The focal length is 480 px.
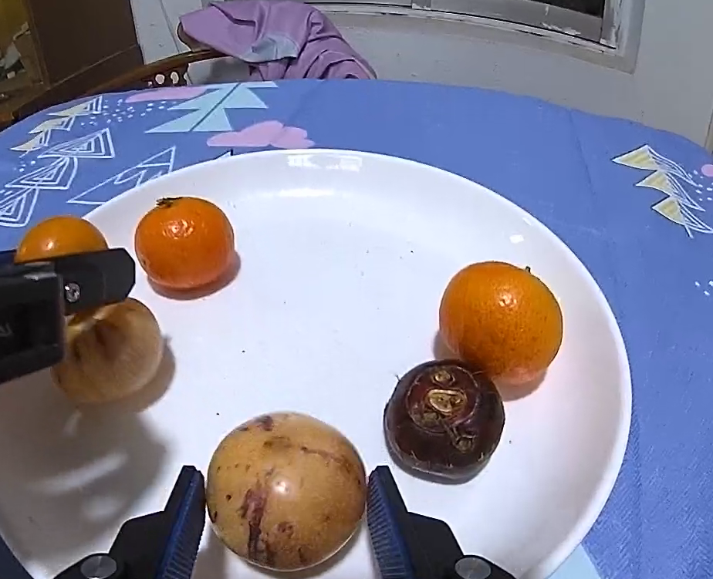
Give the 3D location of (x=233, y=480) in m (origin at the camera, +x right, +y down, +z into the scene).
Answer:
(-0.031, 0.049, 0.112)

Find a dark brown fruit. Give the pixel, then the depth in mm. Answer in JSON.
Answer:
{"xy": [443, 415], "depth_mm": 142}

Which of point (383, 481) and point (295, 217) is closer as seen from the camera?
point (383, 481)

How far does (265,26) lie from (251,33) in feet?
0.118

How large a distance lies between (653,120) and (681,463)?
1.301 m

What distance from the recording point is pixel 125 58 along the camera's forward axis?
1.138 meters

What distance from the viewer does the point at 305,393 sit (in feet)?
0.573

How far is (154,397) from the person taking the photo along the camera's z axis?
169mm

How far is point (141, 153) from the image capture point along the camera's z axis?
1.179ft

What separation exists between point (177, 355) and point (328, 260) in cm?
8.8

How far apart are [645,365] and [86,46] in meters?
1.321

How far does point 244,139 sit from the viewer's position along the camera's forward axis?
36.4 centimetres

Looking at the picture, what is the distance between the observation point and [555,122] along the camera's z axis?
41.9 cm

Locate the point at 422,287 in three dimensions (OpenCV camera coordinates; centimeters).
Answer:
(3.1, -0.1, 22.2)

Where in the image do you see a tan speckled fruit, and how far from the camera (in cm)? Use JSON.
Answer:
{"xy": [285, 490], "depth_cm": 10.9}

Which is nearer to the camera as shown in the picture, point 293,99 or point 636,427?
point 636,427

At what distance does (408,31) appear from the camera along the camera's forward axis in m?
1.130

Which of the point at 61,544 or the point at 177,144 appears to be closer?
the point at 61,544

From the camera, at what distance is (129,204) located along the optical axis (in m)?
0.231
